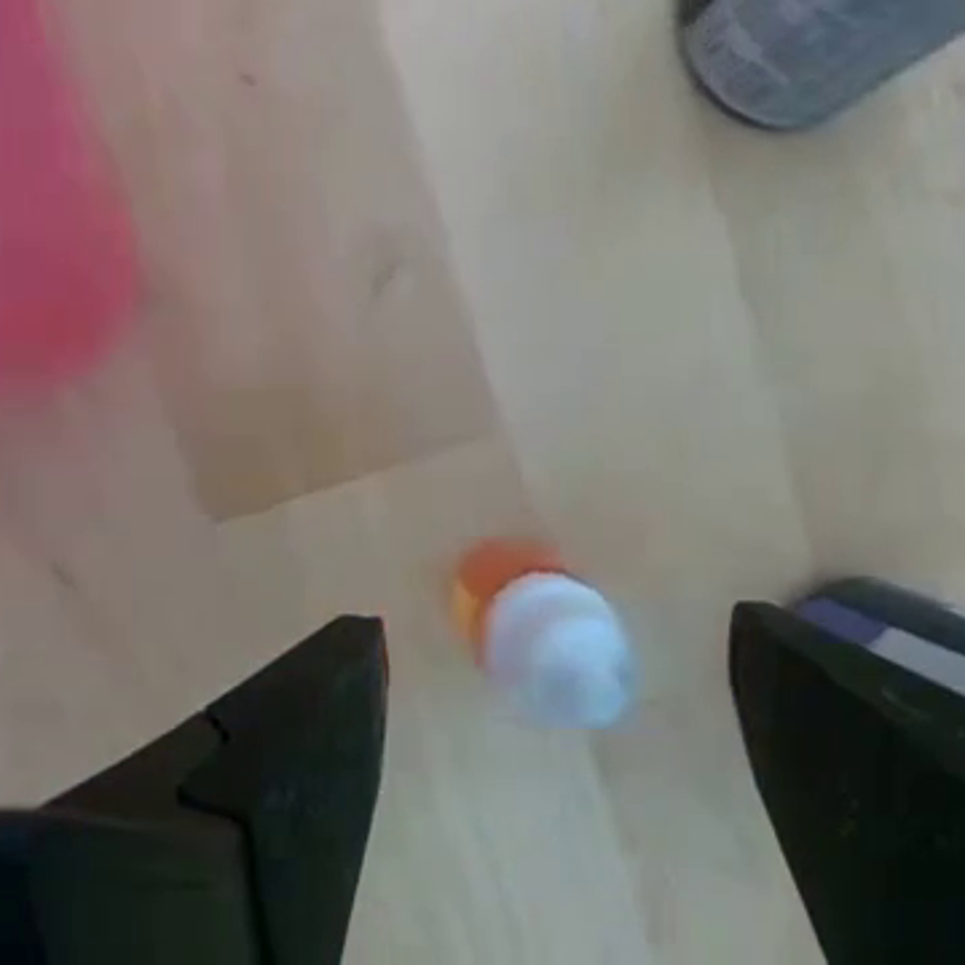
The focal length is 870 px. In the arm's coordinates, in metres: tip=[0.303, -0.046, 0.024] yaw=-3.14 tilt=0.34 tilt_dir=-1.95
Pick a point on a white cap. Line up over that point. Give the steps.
White cap: pixel (572, 695)
Spot straight below the gripper: (522, 598)
Offset right in the image ≈ 0.005 m
Offset up in the image ≈ -0.011 m
Image right, in the arm's axes = (cos(yaw), sin(yaw)) = (cos(-3.14), sin(-3.14)) = (-1.000, -0.002)
Image up, in the arm's axes = (-sin(yaw), cos(yaw)) = (0.002, -1.000)
Move = offset right × image right + offset up × image up = 0.005 × (-1.000, -0.002) + (-0.011) × (0.002, -1.000) = (-0.005, 0.011) m
New position = tip + move = (0.303, -0.046) + (-0.005, 0.011) = (0.298, -0.035) m
Length of the move = √((-0.005)² + 0.011²) = 0.012 m
Lined up already (within 0.02 m)? 0.012 < 0.02, so yes
